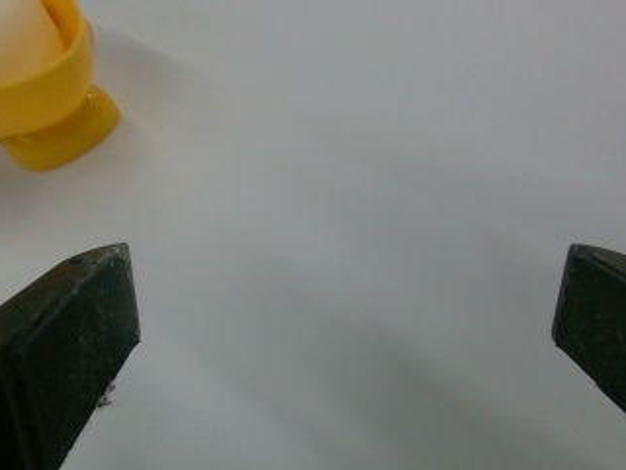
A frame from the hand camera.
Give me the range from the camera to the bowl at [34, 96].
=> 6 inches.
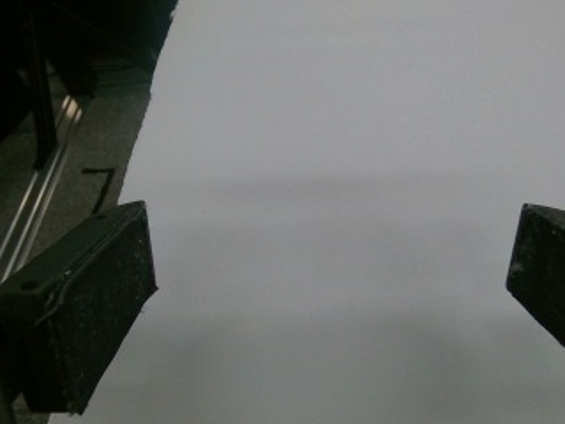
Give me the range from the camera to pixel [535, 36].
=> 11 inches.
